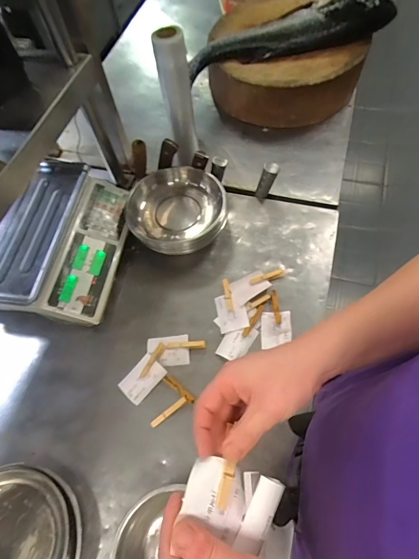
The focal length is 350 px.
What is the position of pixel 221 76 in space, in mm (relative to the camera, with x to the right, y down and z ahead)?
(32, -539, 924)

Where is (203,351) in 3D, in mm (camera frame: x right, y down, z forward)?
(-11, 134, 646)

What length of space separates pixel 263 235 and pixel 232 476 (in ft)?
1.778

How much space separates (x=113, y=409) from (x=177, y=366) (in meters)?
0.131

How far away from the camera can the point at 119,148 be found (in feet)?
2.731

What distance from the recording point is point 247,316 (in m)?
0.664

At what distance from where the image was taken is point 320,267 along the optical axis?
2.326 feet

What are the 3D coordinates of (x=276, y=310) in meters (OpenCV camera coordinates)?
(0.131, 0.060, 0.679)

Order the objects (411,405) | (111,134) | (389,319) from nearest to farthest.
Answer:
1. (411,405)
2. (389,319)
3. (111,134)

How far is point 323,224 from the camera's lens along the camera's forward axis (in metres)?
0.751

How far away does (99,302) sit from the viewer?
678 millimetres

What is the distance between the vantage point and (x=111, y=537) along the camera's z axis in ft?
1.705

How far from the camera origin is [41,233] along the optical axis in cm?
67.6

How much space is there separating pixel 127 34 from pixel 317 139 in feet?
4.388

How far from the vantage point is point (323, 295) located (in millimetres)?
681

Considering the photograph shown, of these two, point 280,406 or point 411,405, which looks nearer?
point 411,405

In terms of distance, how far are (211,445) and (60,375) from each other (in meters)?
0.436

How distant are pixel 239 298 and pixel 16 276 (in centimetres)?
41.4

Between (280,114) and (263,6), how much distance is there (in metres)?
0.422

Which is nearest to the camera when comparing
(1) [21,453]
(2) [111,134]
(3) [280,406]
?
(3) [280,406]

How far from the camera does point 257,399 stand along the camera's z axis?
1.006 ft

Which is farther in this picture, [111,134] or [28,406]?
[111,134]

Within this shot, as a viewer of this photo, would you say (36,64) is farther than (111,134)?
No
